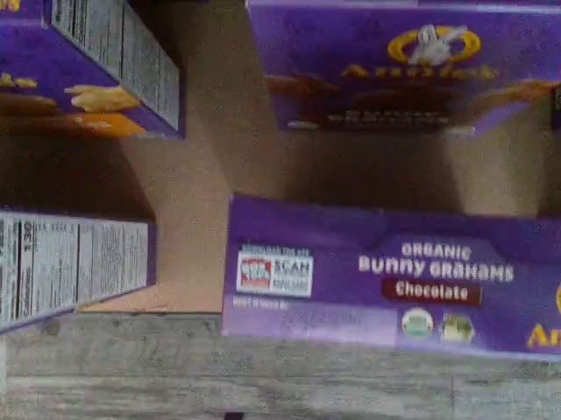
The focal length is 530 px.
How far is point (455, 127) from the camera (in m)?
0.336
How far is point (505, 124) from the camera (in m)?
0.370
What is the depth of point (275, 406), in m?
0.439
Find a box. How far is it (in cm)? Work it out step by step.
Location: (458, 284)
Opposite edges: (390, 349), (400, 212)
Size in pixels = √((400 - 390)² + (349 - 212)²) = 137 px
True size ≈ 4.4 cm
Distance from the camera = focal length · true size / size in pixels = 530 · 4.4 / 137 = 17.0 cm
